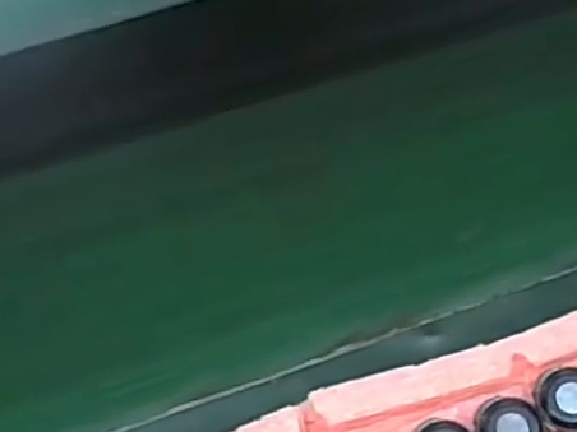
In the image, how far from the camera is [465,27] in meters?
0.556

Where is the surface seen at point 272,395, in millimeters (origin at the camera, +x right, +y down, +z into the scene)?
(-7, 83, 414)

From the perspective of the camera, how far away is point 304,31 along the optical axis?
22.69 inches

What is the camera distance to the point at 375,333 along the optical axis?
430 millimetres

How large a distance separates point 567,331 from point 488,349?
0.037m

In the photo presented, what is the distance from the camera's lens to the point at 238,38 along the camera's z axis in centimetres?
57.8

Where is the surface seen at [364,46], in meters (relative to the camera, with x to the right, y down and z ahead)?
(0.049, -0.104, 0.572)

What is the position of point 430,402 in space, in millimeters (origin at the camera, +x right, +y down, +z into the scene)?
(63, 82, 388)

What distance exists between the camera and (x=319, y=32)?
1.887ft

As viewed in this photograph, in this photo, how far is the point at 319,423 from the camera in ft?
1.273

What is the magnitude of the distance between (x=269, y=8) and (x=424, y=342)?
253mm

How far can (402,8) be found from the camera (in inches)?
22.22

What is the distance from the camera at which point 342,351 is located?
42.5 cm

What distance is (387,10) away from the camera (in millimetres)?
567
